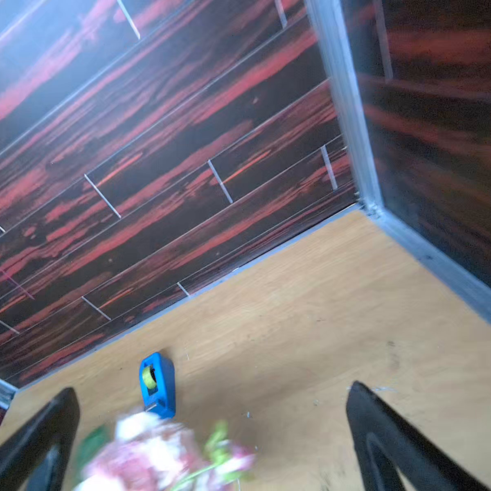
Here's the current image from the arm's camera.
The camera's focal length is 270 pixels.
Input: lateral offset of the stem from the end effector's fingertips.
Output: Left: 0.2 centimeters.
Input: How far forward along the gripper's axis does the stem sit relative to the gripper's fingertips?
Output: About 7.9 centimeters.
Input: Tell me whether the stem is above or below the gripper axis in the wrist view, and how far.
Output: Down: 20.3 centimeters.
